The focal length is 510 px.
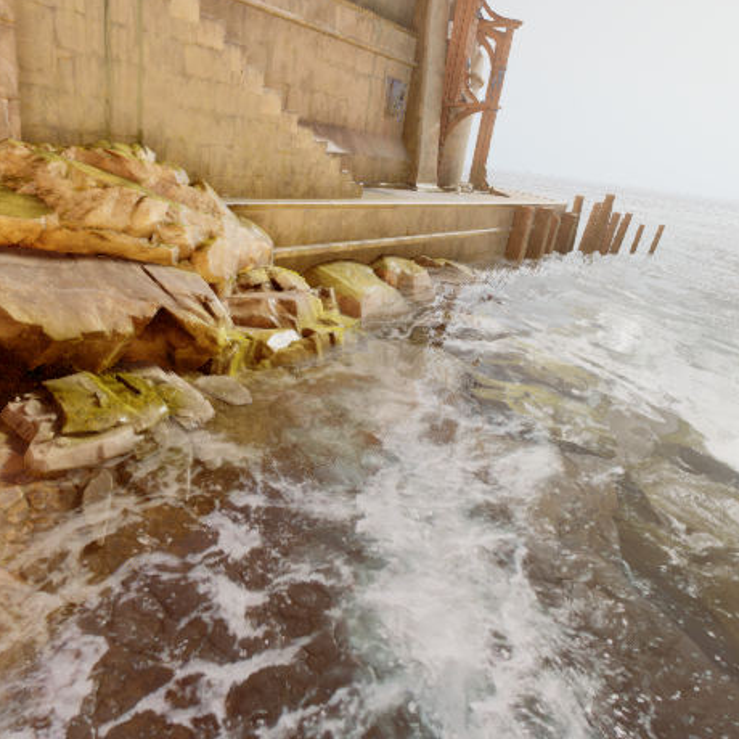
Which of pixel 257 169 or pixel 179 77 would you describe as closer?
pixel 179 77

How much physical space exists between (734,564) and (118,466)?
4.78 meters

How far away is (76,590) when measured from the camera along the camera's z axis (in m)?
2.96

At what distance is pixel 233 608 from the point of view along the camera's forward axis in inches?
127

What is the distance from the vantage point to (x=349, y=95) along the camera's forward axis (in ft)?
36.8

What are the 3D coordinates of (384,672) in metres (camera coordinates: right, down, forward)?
(0.07, 1.72, 3.18)

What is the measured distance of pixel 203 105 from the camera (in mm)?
5647

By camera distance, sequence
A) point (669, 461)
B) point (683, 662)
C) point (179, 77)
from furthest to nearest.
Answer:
point (669, 461) > point (179, 77) > point (683, 662)

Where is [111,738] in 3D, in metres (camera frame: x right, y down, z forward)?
(-1.19, 1.67, 2.47)

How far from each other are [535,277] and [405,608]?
46.1 feet

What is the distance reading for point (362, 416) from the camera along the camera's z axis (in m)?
5.22

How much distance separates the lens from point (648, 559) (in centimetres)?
430

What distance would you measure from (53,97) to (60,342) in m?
2.52

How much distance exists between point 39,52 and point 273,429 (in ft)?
13.2

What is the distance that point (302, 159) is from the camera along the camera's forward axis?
7.26 m

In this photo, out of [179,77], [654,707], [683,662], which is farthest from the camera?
[179,77]

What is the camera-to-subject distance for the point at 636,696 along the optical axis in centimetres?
337

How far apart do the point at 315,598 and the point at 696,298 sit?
61.2ft

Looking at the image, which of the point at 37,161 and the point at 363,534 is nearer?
the point at 363,534

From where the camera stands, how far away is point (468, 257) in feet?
41.5

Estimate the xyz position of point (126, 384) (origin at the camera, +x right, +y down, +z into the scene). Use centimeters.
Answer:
(-204, 12, 417)

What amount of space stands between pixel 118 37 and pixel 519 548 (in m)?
5.92

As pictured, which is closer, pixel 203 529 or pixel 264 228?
pixel 203 529
